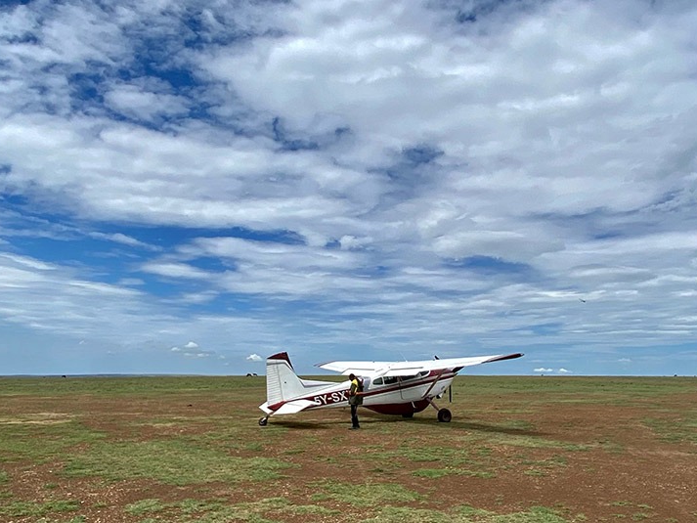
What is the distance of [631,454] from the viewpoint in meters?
16.5

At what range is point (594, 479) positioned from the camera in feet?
42.7

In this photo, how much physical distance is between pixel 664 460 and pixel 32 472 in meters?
16.1

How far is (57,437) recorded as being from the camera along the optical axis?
19351 millimetres

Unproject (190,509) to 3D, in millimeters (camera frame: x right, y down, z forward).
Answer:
(-2830, 4446, 10220)

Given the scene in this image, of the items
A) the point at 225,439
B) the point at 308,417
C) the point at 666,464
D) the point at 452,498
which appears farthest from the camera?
the point at 308,417

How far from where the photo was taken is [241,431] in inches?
819

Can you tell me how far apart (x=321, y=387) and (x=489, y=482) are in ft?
37.4

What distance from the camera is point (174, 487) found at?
12005mm

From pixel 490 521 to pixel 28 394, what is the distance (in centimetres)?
4649

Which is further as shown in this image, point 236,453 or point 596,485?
point 236,453

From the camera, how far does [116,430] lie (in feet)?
69.9

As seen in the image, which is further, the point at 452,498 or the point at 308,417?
the point at 308,417

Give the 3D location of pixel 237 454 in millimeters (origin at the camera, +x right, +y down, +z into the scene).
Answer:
(-3124, 5411, 16025)

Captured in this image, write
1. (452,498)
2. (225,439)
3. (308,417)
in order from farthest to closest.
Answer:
(308,417), (225,439), (452,498)

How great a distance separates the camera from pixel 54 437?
19336 millimetres

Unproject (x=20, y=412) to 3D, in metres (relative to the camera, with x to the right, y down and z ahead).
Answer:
(-16.74, 7.70, 29.19)

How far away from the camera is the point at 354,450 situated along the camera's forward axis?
1676cm

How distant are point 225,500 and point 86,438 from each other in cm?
1045

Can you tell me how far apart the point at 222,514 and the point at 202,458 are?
224 inches

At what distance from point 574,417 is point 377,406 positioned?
369 inches

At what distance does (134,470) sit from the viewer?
1364cm

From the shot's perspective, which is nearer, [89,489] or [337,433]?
[89,489]
